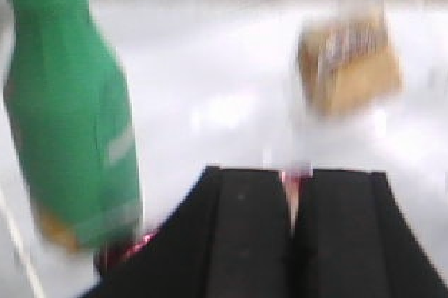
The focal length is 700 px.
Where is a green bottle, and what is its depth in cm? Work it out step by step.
Position in the image: (67, 98)
Opposite edges: (5, 97), (121, 70)
Size in the image = sqrt((121 - 5)**2 + (97 - 70)**2) = 119 px
True size ~ 6.1 cm
Distance = focal length * true size / size in the image = 700 * 6.1 / 119 = 35.9 cm
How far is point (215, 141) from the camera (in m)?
0.685
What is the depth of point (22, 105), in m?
0.369
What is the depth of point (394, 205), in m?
0.105
